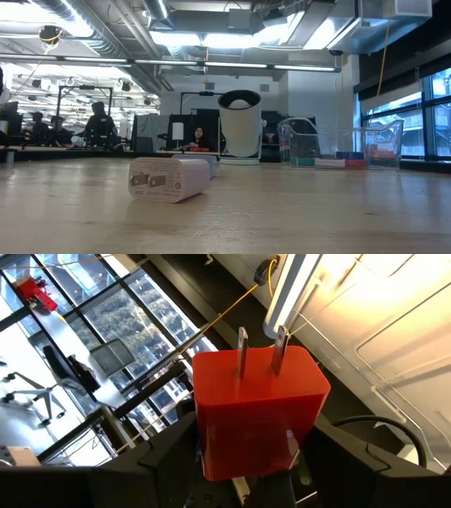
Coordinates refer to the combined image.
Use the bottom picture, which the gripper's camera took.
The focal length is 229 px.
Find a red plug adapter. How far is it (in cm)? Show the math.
Pixel: (257, 413)
Edge pixels: (196, 407), (329, 392)
Apparent span = sqrt((329 - 196)**2 + (407 - 392)**2) = 134 px
Actual span ~ 4.5 cm
Distance = focal length * actual span / apparent span = 229 * 4.5 / 134 = 7.7 cm
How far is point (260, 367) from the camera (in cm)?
8.4
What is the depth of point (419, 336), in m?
2.130
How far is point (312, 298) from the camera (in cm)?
279.2
